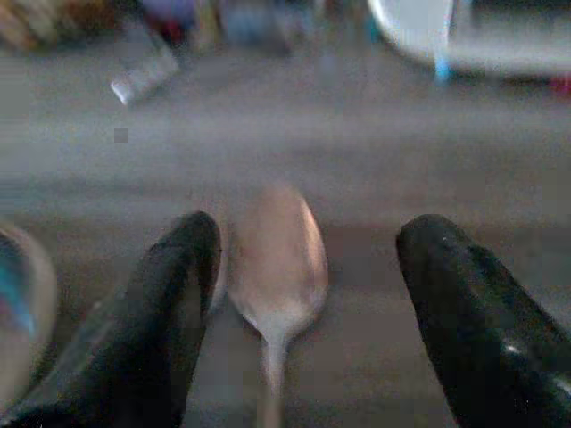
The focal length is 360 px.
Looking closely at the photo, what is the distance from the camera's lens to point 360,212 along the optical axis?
0.600 ft

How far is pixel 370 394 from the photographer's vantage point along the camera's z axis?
11.7cm

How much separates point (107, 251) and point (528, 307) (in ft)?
0.528

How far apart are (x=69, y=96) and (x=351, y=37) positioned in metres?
0.275

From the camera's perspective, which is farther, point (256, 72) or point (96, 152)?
point (256, 72)

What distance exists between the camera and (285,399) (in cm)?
11.7

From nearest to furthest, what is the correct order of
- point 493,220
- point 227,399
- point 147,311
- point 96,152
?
point 147,311
point 227,399
point 493,220
point 96,152

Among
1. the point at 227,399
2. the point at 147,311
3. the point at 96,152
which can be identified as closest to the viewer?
the point at 147,311

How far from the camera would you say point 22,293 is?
0.416 feet

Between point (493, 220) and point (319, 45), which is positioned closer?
point (493, 220)

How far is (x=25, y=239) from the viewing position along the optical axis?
0.148 meters

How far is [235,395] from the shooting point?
0.118m

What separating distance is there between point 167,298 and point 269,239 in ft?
0.307

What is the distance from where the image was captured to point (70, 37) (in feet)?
1.284

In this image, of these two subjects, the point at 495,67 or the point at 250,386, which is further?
the point at 495,67

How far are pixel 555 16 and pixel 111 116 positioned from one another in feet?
1.090

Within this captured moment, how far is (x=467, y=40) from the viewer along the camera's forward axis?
0.276 metres

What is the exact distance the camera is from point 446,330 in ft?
0.235

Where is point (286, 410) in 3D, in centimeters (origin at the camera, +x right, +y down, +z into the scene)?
(0.1, 6.4, 11.5)

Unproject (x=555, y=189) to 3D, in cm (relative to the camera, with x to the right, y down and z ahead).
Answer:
(14.7, -1.0, 19.4)

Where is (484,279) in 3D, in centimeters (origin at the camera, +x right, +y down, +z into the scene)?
(3.7, 1.3, 6.7)

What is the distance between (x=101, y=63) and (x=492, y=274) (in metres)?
0.382

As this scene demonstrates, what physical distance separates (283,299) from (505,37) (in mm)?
266
